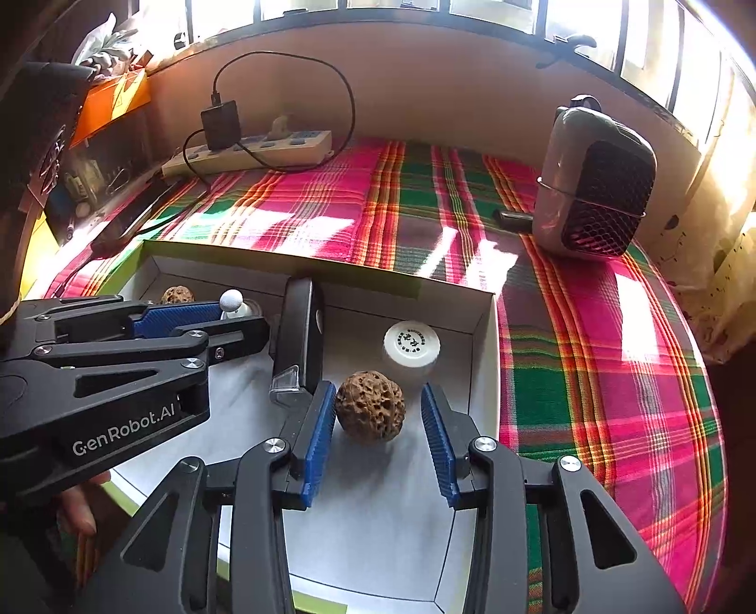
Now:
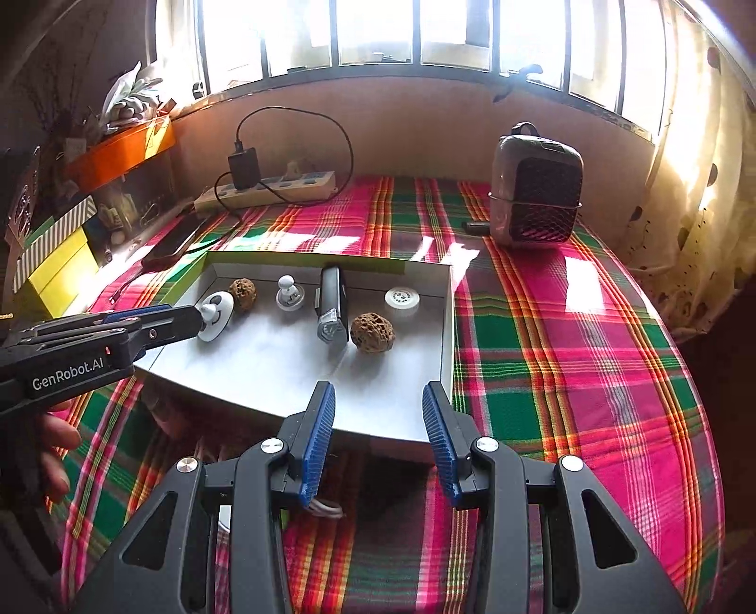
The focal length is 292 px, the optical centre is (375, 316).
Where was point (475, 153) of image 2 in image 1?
[507, 125]
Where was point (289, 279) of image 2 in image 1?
[237, 296]
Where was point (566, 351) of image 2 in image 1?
[620, 424]
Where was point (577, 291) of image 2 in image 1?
[631, 327]
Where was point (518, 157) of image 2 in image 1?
[588, 138]
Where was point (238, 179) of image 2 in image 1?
[212, 139]
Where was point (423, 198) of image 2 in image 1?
[441, 172]
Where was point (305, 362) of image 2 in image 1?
[253, 436]
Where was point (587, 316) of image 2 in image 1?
[643, 366]
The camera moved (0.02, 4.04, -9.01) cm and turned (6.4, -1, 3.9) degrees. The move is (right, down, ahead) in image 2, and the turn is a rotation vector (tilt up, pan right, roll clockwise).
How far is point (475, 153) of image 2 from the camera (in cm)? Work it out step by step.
In image 1: (507, 125)
Lens distortion: too large to triangulate
Estimated depth ≈ 44.3 cm
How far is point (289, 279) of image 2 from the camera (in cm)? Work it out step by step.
In image 1: (237, 296)
Lens distortion: too large to triangulate
Estimated depth ≈ 22.1 cm
